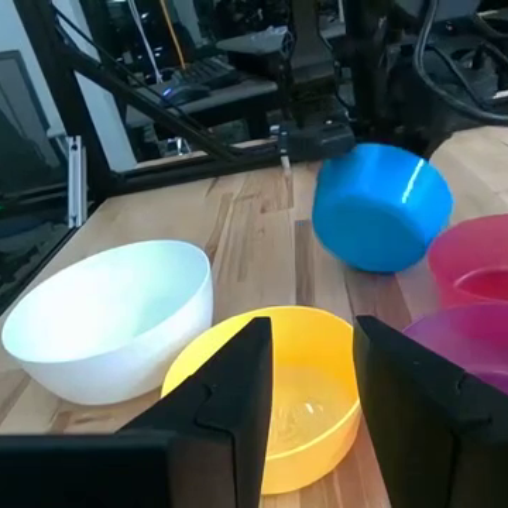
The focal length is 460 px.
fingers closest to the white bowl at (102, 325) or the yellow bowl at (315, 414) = yellow bowl
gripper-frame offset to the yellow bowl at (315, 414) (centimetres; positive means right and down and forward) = 1.4, 13.1, 12.9
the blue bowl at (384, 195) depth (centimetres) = 34.3
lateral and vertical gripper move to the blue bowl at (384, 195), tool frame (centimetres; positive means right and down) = 7.2, 2.3
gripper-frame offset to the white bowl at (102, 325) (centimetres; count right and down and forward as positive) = -16.0, 14.0, 25.4
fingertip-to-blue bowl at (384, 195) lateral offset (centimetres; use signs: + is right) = 7.2
